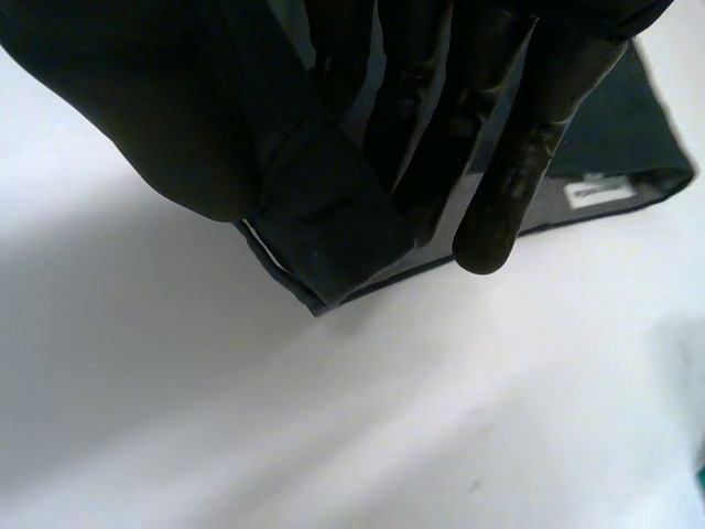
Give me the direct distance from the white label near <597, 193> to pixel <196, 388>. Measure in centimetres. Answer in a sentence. Between the white label near <597, 193> and pixel <196, 388>, the distance is 27.3 cm.
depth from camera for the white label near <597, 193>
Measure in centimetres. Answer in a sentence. Relative to the camera, the white label near <597, 193> sits at a depth of 28.9 cm.
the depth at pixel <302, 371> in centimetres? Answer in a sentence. Measured from the camera, pixel <302, 371> is 18.2 cm away.
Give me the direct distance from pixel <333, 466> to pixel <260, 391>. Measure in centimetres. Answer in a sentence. The 3D distance between pixel <333, 466> and pixel <260, 391> comes to 4.4 cm.
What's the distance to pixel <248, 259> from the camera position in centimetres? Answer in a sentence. The camera is separated from pixel <248, 259> by 18.3 cm.
